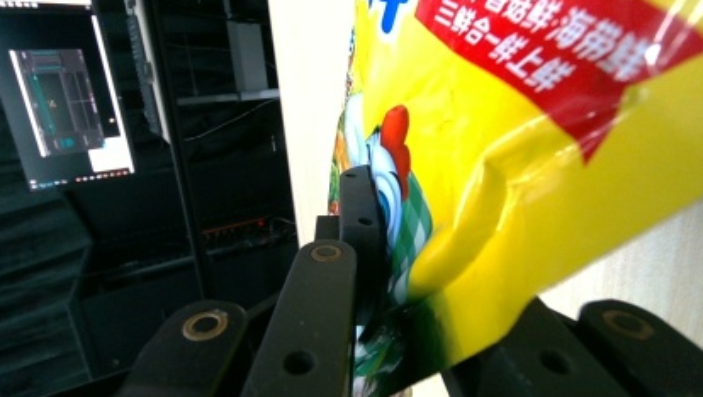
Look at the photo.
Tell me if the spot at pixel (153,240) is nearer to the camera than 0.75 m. No
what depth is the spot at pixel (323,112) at 0.44 m
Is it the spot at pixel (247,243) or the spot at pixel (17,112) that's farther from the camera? The spot at pixel (247,243)
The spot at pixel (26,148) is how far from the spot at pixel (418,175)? 1.86 m
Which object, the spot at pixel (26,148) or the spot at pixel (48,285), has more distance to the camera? The spot at pixel (48,285)
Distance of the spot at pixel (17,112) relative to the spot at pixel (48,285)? 0.92 m
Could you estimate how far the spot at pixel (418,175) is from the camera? 0.08 m
